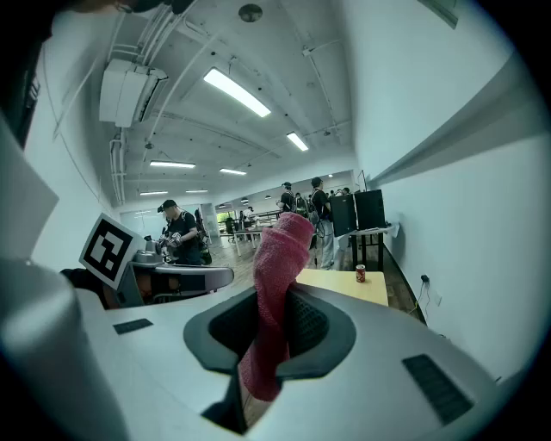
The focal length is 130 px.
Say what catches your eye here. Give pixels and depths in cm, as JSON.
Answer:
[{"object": "pink cloth", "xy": [275, 293], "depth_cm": 8.6}]

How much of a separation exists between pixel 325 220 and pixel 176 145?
4.29 metres

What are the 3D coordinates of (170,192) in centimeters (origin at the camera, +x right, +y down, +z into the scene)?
(-469.8, -111.1, 496.1)

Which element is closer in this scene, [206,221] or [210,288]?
[210,288]

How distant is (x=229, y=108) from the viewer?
2.21 metres

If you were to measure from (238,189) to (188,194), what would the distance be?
2428 millimetres

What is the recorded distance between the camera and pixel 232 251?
173.28 inches

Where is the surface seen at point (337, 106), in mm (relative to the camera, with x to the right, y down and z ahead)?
(1398, -2448, 2184)

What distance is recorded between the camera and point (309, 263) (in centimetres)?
252.0

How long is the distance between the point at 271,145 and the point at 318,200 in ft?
10.76

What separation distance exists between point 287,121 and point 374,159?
7.693ft

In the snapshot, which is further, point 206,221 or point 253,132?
point 206,221

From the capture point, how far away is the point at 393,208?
1628mm

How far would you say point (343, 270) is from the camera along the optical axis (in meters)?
1.99

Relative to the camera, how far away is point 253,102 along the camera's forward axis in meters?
1.61

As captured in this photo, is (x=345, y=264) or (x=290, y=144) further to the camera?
(x=290, y=144)

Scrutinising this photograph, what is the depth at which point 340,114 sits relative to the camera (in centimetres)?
248.1

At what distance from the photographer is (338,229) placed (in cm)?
143.9
